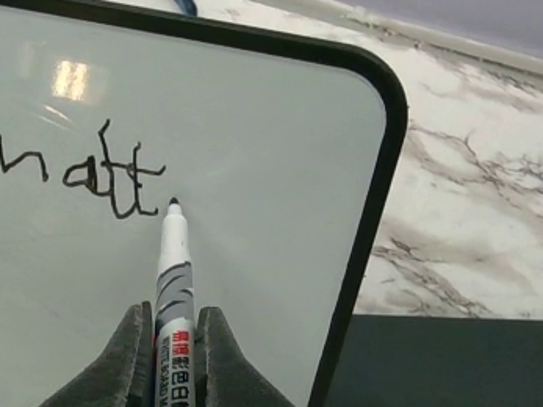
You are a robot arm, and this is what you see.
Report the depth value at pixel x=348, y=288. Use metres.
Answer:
0.20 m
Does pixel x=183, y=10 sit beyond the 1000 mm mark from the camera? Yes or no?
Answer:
no
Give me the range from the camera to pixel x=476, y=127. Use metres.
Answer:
0.47 m
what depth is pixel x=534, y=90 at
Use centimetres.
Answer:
50 cm
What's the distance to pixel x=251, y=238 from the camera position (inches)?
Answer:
8 in
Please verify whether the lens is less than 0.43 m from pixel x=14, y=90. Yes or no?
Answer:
yes
